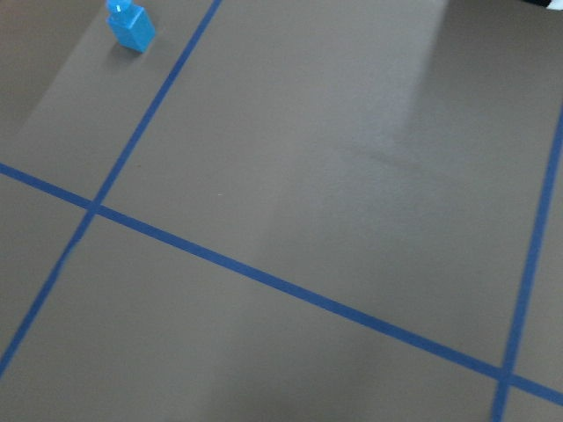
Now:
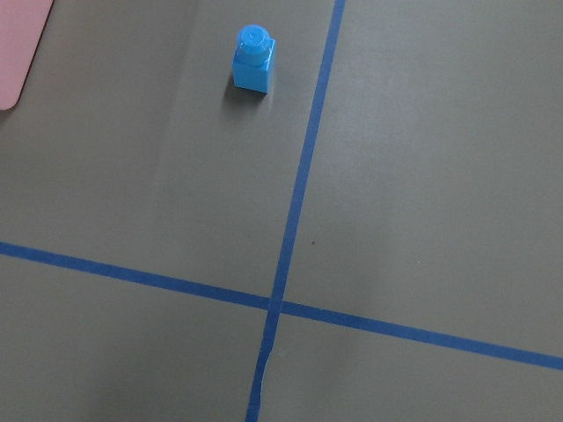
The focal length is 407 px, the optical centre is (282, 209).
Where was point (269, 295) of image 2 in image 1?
[92, 199]
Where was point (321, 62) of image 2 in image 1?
[192, 35]
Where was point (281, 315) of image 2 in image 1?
[95, 215]
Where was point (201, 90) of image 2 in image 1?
[95, 45]
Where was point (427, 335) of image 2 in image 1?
[208, 252]
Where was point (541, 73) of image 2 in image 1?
[376, 60]
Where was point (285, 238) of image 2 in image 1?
[119, 159]
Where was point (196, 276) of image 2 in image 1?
[43, 176]
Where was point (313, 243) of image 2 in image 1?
[139, 165]
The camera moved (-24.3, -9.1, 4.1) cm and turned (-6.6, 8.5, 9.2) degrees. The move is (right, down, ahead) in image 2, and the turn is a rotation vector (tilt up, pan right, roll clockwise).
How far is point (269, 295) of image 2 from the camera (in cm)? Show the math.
In image 1: (92, 199)
Lens distortion: small
With the camera's turn undone = (92, 199) rotated by (6.6, -8.5, -9.2) degrees = (8, 188)
Parallax in x = 8 - 269 = -261 px
Pixels from centre = 8 - 282 = -274 px
Depth = (focal length × move right - pixels from centre × move ahead) / parallax = (407 × (-24.3) - (-274) × 4.1) / (-261) = (-9890.1 - (-1123.4)) / (-261) = -8766.7 / (-261) = 33.6 cm
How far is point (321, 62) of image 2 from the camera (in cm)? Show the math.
In image 1: (192, 35)
Lens distortion: small
With the camera's turn undone = (192, 35) rotated by (6.6, -8.5, -9.2) degrees = (84, -10)
Parallax in x = 84 - 321 = -237 px
Pixels from centre = 84 - 282 = -198 px
Depth = (focal length × move right - pixels from centre × move ahead) / parallax = (407 × (-24.3) - (-198) × 4.1) / (-237) = (-9890.1 - (-811.8)) / (-237) = -9078.3 / (-237) = 38.3 cm
